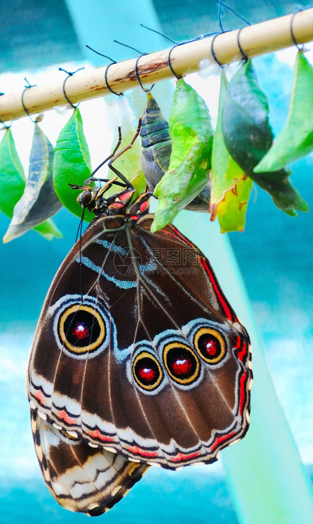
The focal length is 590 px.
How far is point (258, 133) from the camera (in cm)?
10.5
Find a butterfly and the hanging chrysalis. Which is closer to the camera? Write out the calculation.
Butterfly: at (132, 357), depth ~ 15.7 cm
Hanging chrysalis: at (227, 179), depth ~ 11.0 cm
Depths: 11.0 < 15.7
Closer: hanging chrysalis
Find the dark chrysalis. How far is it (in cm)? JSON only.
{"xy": [161, 152], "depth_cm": 13.5}
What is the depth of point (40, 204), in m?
0.152
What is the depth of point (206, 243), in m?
0.186
